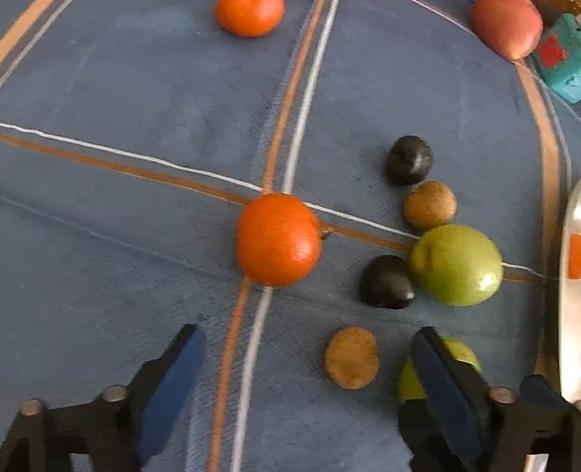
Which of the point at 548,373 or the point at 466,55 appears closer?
the point at 548,373

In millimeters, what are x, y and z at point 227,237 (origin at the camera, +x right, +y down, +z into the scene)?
(-27, 0, 136)

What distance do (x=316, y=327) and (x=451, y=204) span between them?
0.087 m

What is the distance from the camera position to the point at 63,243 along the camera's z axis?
118mm

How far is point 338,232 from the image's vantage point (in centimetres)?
14.7

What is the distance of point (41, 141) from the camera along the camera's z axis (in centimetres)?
12.4

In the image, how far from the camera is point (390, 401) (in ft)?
0.440

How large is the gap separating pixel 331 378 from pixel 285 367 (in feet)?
0.070

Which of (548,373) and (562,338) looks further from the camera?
(548,373)

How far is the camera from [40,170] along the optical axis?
0.399 ft

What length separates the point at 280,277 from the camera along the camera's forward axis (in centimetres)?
11.7

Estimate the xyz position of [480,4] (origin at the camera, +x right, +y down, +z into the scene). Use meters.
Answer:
(0.171, -0.215, 0.198)

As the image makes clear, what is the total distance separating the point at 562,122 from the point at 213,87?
325 mm

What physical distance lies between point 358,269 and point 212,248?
0.066 metres

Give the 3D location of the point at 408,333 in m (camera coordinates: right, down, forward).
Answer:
(0.057, 0.047, 0.144)

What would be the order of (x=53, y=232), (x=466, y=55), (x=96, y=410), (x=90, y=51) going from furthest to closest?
(x=466, y=55)
(x=90, y=51)
(x=53, y=232)
(x=96, y=410)

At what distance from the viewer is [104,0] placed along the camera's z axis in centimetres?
15.0

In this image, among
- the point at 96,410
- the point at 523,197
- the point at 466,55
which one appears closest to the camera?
the point at 96,410

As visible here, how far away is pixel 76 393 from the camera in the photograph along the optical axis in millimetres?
105

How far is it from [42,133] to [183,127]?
0.081 metres

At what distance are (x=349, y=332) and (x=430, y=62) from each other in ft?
0.623

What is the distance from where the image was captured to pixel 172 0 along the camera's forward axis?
0.524 ft

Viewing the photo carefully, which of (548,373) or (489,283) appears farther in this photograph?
(548,373)
